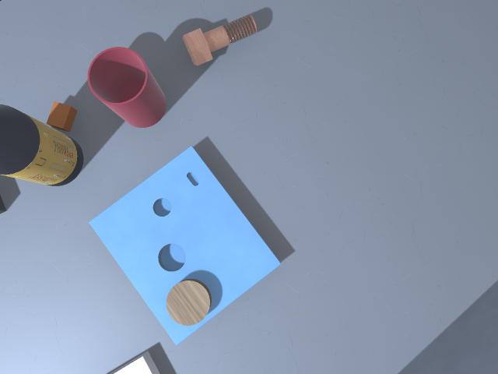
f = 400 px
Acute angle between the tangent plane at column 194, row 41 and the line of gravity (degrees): 90
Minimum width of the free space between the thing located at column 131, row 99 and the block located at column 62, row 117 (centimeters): 4
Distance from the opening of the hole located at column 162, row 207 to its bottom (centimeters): 1
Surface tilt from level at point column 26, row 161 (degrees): 90
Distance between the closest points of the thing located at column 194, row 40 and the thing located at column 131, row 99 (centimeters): 4
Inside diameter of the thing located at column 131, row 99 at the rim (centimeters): 5
